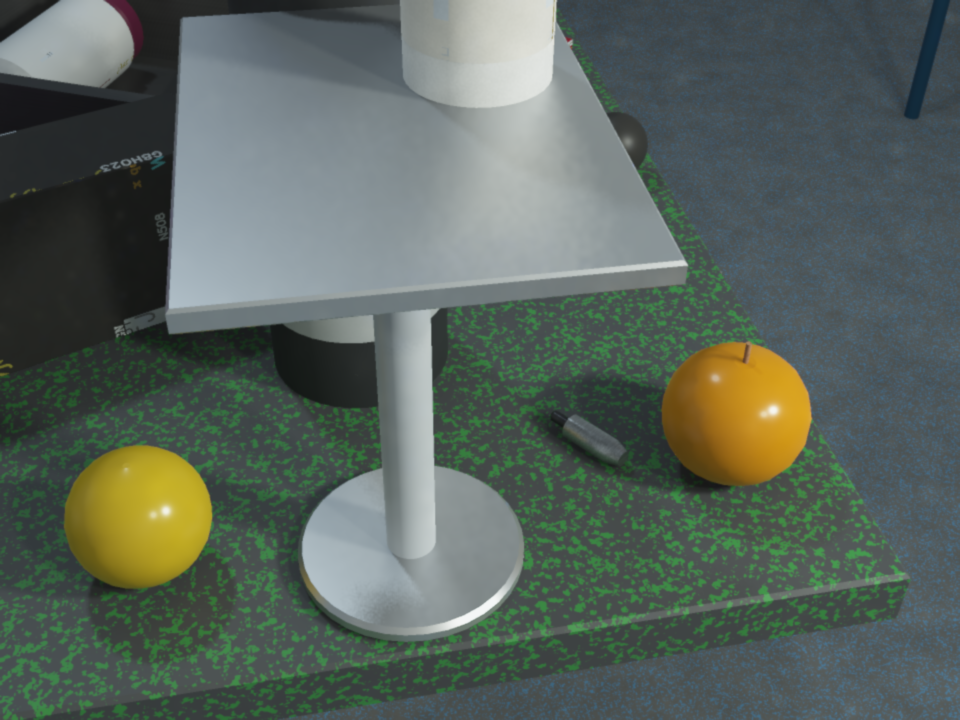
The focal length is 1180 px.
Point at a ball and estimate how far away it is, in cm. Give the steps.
Pixel: (137, 517)
Edges: (85, 569), (190, 465)
Apparent span = √((190 - 85)² + (569 - 465)²) = 148 px
Actual span ≈ 5.5 cm
Depth = focal length · actual span / apparent span = 1180 · 5.5 / 148 = 43.9 cm
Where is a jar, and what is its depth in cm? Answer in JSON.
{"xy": [75, 43], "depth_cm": 75.6}
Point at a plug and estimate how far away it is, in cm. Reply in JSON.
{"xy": [591, 438], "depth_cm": 53.8}
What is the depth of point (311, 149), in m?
0.35
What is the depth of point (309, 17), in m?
0.43
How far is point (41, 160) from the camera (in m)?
0.56
